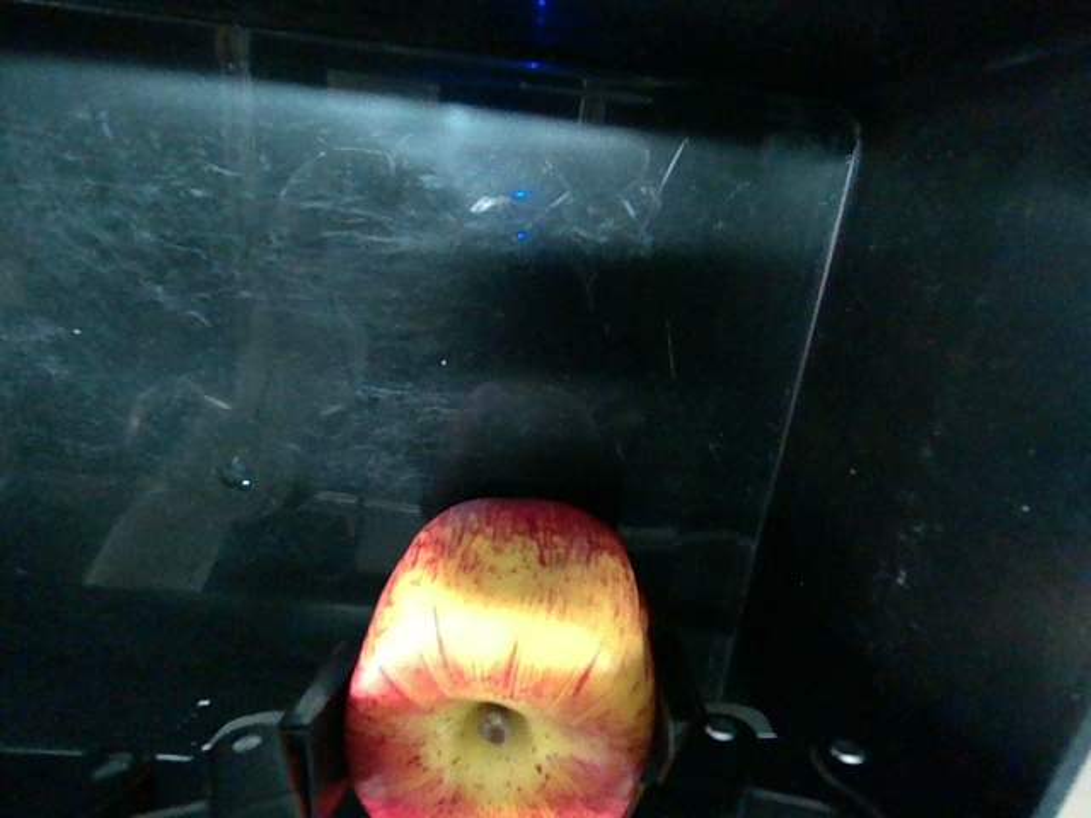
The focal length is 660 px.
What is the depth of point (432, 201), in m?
0.16
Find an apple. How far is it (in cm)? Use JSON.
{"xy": [500, 673], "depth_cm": 12.5}
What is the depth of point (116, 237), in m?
0.16
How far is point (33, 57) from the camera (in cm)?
14.4
